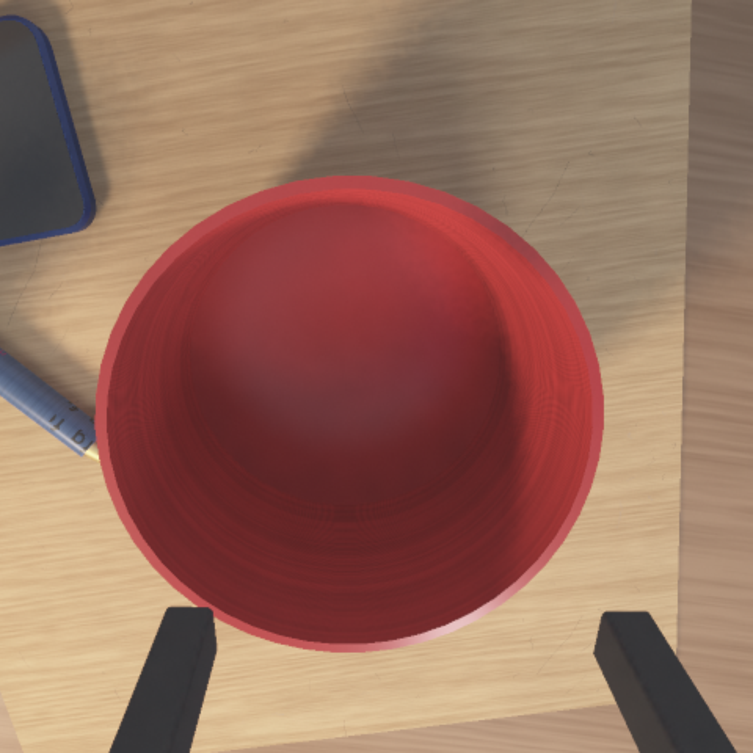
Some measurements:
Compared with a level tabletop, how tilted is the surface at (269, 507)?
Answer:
87°
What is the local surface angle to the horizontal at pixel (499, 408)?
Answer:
87°
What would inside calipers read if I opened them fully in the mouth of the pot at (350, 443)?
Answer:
12.9 cm
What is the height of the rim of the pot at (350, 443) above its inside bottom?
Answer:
8.1 cm
